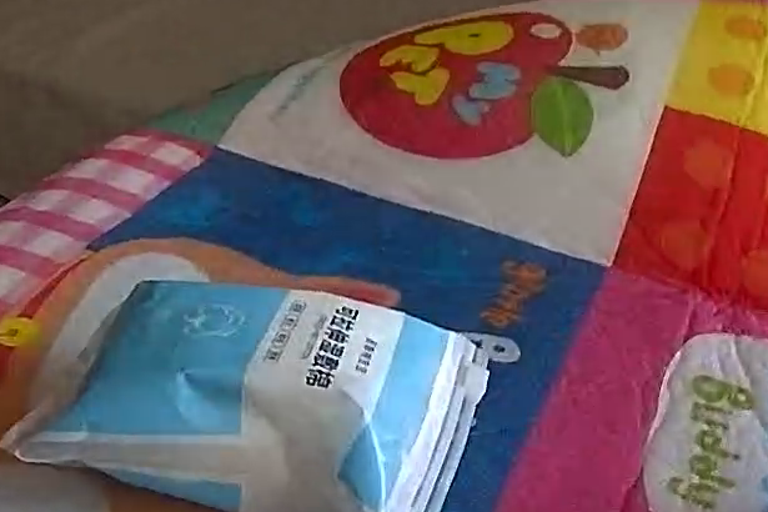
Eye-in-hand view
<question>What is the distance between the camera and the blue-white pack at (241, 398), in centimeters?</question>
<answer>Roughly 24.4 centimeters.</answer>
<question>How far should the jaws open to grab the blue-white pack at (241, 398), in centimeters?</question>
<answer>Around 6.8 centimeters, I'd say.</answer>
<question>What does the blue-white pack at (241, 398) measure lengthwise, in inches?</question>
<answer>Maybe 4.5 inches.</answer>
